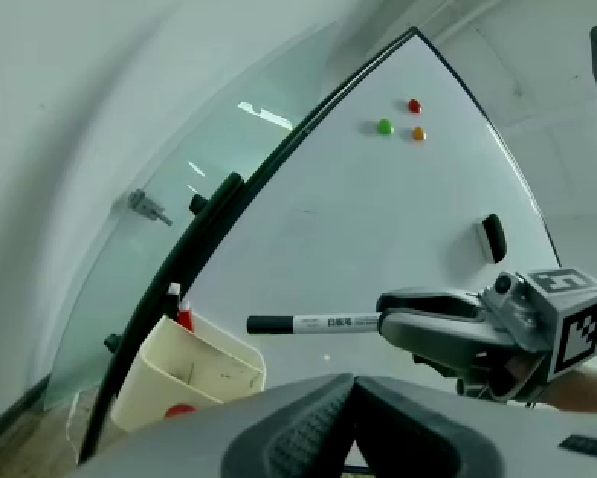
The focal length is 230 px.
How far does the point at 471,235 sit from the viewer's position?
391mm

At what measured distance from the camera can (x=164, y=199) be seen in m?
0.931

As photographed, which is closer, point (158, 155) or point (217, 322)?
point (217, 322)

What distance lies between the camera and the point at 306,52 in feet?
3.940

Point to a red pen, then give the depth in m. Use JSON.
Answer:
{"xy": [182, 318], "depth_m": 0.214}

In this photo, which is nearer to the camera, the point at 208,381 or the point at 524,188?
the point at 208,381

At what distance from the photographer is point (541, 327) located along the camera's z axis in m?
0.102

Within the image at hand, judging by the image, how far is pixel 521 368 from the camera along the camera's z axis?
10.2cm

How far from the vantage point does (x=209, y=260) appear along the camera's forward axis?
0.898 feet

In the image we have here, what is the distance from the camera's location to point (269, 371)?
0.277 metres

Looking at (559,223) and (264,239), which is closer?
(264,239)

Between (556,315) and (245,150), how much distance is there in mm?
1375

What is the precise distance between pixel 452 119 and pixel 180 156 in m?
0.955

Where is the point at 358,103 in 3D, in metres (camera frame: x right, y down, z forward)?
(0.087, -0.222, 0.339)

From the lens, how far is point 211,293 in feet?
0.890

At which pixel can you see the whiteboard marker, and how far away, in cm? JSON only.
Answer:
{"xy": [322, 321], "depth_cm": 17.2}

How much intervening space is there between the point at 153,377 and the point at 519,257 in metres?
0.782

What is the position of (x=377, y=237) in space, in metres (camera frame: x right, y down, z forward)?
(0.118, -0.003, 0.331)

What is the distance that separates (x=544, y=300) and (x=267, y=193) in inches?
11.96

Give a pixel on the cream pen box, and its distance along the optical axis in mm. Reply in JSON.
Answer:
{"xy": [196, 367], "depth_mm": 211}
